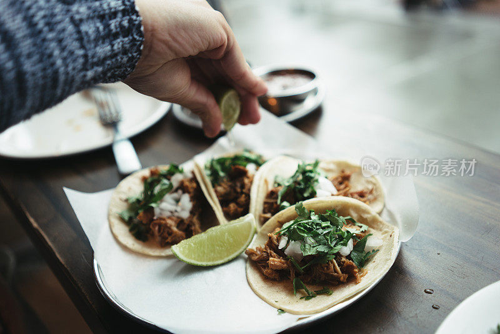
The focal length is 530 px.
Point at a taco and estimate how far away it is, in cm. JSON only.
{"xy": [320, 254], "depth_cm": 36.0}
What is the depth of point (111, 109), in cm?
60.2
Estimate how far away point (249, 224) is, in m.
0.41
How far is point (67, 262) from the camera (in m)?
0.41
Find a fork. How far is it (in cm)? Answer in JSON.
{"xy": [112, 122], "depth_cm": 57.8}
